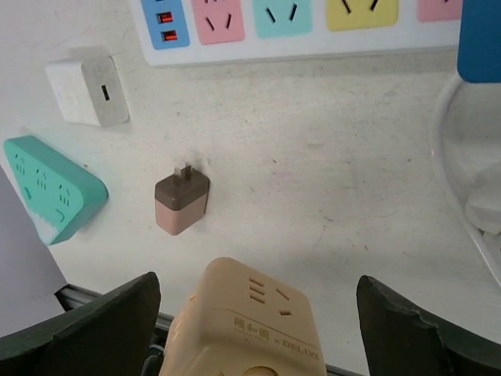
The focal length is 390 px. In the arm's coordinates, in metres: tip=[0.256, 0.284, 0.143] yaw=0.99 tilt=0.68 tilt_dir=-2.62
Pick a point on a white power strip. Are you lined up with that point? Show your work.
White power strip: at (264, 29)
Going straight down, the gripper lands at: (386, 173)
Error right in the picture ~ -0.067 m
Error up in the picture ~ 0.076 m
Picture right, in the arm's axes = (cos(yaw), sin(yaw)) = (cos(0.99), sin(0.99)) = (0.549, 0.836)
Picture up, in the arm's axes = (-sin(yaw), cos(yaw)) = (-0.836, 0.549)
Move = error right * picture right + error up * picture up = -0.067 * (0.549, 0.836) + 0.076 * (-0.836, 0.549) = (-0.100, -0.014) m
New position = tip + move = (0.256, 0.284) + (-0.100, -0.014) = (0.156, 0.270) m
Distance to move = sqrt((-0.100)**2 + (-0.014)**2) = 0.101 m
Lined up (within 0.02 m)? 0.101 >= 0.02, so no
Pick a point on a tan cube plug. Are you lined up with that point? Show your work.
Tan cube plug: at (244, 368)
Going straight down, the gripper lands at: (386, 173)
Error right in the picture ~ 0.010 m (as if seen from straight overhead; perspective puts the point's pixel left of the landing spot)
Error up in the picture ~ -0.021 m
Picture right, in the arm's axes = (cos(yaw), sin(yaw)) = (cos(0.99), sin(0.99)) = (0.549, 0.836)
Picture up, in the arm's axes = (-sin(yaw), cos(yaw)) = (-0.836, 0.549)
Move = error right * picture right + error up * picture up = 0.010 * (0.549, 0.836) + (-0.021) * (-0.836, 0.549) = (0.023, -0.003) m
New position = tip + move = (0.256, 0.284) + (0.023, -0.003) = (0.279, 0.281) m
Distance to move = sqrt(0.023**2 + (-0.003)**2) = 0.023 m
Lined up (within 0.02 m)? 0.023 >= 0.02, so no
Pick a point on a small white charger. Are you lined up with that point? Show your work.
Small white charger: at (84, 83)
Going straight down, the gripper lands at: (386, 173)
Error right in the picture ~ -0.243 m
Error up in the picture ~ 0.028 m
Picture right, in the arm's axes = (cos(yaw), sin(yaw)) = (cos(0.99), sin(0.99)) = (0.549, 0.836)
Picture up, in the arm's axes = (-sin(yaw), cos(yaw)) = (-0.836, 0.549)
Move = error right * picture right + error up * picture up = -0.243 * (0.549, 0.836) + 0.028 * (-0.836, 0.549) = (-0.157, -0.188) m
New position = tip + move = (0.256, 0.284) + (-0.157, -0.188) = (0.099, 0.096) m
Distance to move = sqrt((-0.157)**2 + (-0.188)**2) = 0.245 m
Lined up (within 0.02 m)? 0.245 >= 0.02, so no
